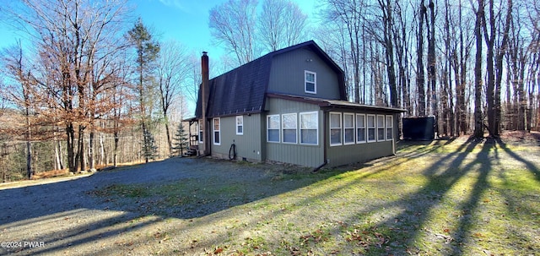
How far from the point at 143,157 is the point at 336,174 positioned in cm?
2143

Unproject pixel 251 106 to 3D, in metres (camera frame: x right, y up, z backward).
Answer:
(-0.87, 1.02, -11.16)

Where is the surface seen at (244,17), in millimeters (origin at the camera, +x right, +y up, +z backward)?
(-2562, 11005, -23078)

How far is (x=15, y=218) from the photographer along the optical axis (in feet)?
15.8

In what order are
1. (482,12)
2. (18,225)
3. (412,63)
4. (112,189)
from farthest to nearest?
1. (412,63)
2. (482,12)
3. (112,189)
4. (18,225)

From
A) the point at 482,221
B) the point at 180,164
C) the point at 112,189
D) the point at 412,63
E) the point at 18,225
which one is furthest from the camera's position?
the point at 412,63

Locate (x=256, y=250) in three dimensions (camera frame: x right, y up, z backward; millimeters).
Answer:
(-183, -1611, -3053)

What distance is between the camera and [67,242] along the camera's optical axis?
11.5ft

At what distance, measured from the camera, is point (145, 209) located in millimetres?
4914

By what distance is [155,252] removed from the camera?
122 inches

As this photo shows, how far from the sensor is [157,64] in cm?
2225

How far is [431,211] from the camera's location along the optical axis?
4.19m

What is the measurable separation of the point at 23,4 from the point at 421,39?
2540 centimetres

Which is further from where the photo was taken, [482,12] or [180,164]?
[482,12]

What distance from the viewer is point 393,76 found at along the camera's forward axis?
61.2 ft

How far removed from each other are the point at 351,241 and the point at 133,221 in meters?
3.77

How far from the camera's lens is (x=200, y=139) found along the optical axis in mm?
15844

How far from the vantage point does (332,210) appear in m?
4.43

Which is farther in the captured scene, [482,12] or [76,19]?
[482,12]

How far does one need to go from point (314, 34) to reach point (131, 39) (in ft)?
57.1

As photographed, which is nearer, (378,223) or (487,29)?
(378,223)

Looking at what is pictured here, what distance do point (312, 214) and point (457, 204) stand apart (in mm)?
2858

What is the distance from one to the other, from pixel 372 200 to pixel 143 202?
521 centimetres
